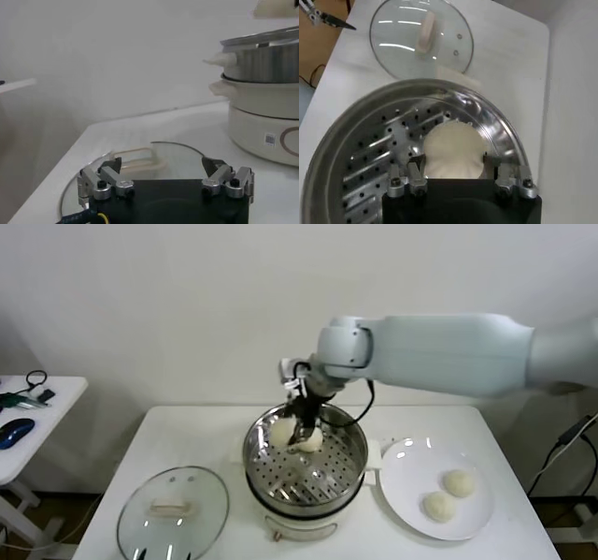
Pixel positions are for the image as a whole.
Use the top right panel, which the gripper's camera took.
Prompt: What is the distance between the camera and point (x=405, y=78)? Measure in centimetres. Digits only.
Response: 51.5

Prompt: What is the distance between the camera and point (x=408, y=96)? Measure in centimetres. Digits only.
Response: 33.4

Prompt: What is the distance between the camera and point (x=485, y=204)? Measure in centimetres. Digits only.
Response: 13.4

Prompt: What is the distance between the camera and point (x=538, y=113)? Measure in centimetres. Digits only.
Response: 60.8

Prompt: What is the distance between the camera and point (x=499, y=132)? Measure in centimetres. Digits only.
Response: 32.5

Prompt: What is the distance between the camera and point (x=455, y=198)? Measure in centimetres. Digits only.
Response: 14.0

